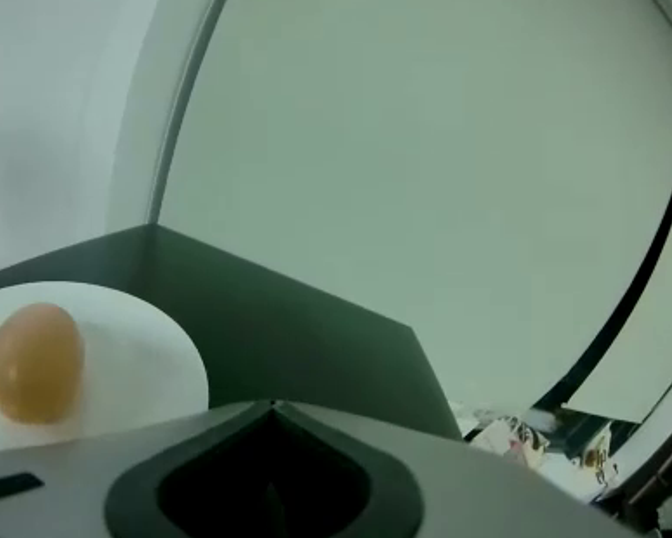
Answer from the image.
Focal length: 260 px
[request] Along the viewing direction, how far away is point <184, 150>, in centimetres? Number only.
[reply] 53.1
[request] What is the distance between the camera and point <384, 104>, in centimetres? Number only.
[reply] 57.3
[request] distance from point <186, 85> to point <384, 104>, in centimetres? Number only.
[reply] 46.1
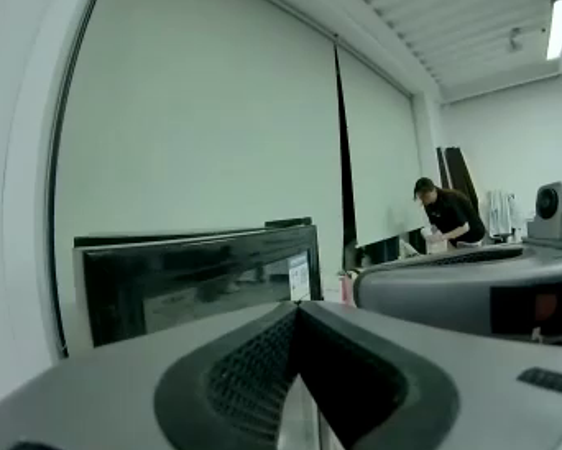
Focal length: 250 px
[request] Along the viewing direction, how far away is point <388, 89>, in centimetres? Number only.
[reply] 246.8
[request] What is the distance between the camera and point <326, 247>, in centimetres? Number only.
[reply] 170.5
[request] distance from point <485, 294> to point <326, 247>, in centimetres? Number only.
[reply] 165.3
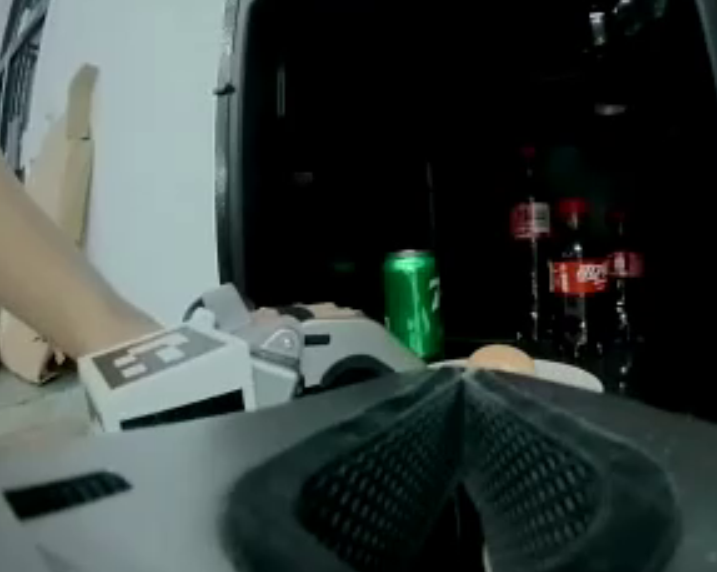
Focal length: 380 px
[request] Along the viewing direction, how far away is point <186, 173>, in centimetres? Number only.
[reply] 112.3
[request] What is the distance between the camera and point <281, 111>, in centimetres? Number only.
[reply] 32.2
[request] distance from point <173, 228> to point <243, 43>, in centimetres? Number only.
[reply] 102.3
